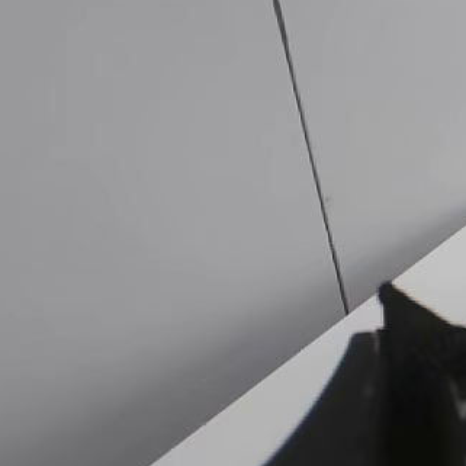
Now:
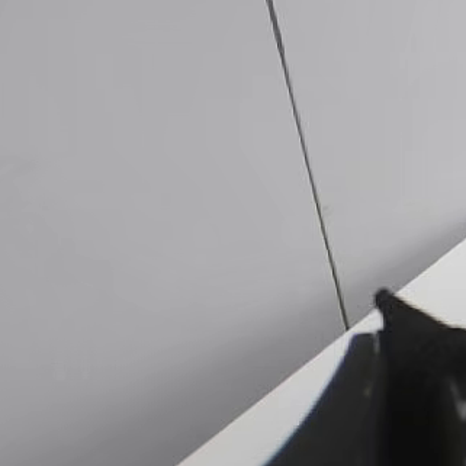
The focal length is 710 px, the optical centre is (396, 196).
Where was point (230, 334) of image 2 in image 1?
[232, 319]
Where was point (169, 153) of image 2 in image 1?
[172, 140]
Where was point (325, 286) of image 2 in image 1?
[326, 271]
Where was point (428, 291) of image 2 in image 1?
[429, 278]
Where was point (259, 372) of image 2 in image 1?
[260, 357]
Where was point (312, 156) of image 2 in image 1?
[314, 143]
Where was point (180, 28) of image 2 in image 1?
[183, 15]
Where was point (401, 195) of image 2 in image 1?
[402, 182]
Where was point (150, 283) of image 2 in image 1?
[153, 269]
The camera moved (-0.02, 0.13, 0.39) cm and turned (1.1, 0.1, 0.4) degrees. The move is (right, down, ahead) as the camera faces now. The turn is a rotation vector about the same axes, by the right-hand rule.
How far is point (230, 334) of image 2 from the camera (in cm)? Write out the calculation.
Match in image 1: (232, 319)
Lens distortion: small
Corrected for the turn = (232, 319) rotated by (-1.1, -0.1, -0.4) degrees = (231, 334)
Parallax in x = 231 - 230 = 1 px, too small to triangulate
Depth by eye: about 57.1 cm
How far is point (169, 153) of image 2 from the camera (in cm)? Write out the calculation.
Match in image 1: (172, 140)
Lens distortion: small
Corrected for the turn = (172, 140) rotated by (-1.1, -0.1, -0.4) degrees = (171, 155)
Parallax in x = 171 - 169 = 2 px, too small to triangulate
Depth by eye: about 51.1 cm
